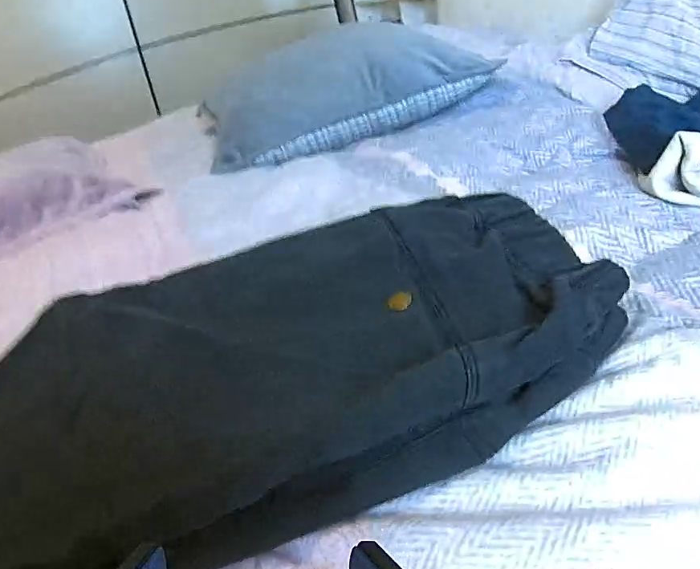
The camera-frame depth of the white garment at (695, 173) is 46.1 centimeters.
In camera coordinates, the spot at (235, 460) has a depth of 24.1 centimeters.
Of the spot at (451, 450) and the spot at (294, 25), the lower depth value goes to the spot at (451, 450).
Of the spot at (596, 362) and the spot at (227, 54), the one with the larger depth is the spot at (227, 54).
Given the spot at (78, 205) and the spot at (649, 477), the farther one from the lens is the spot at (78, 205).
